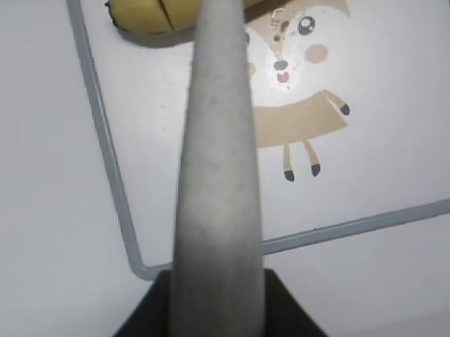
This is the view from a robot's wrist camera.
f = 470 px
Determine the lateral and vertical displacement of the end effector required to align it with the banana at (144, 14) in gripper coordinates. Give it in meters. You'd move 0.035 m to the left and 0.062 m up.
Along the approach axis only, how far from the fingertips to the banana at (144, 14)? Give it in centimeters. Around 17.5 cm to go.
